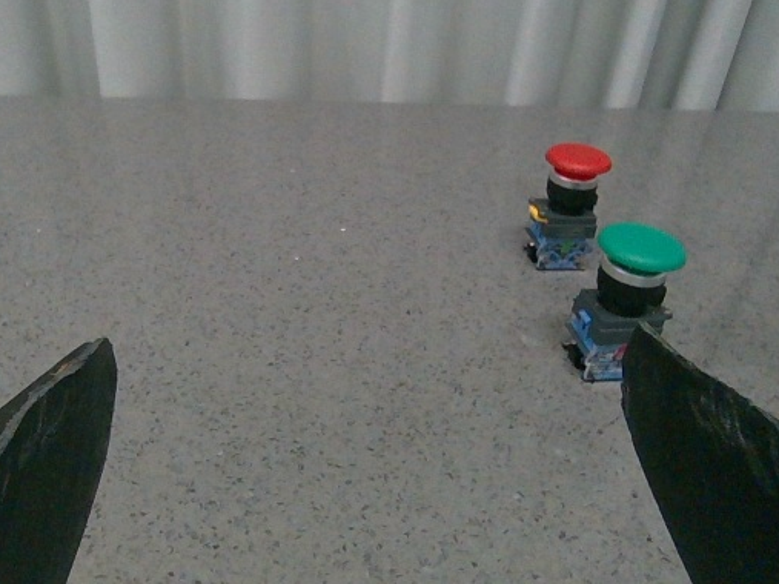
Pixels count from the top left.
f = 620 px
The Euclidean distance from the green button at (638,246) to the red button at (581,162) measures 9.6 cm.
The physical width of the green button at (638,246) comes out to 3.7 cm.
The green button at (638,246) sits 28.4 cm from the camera.
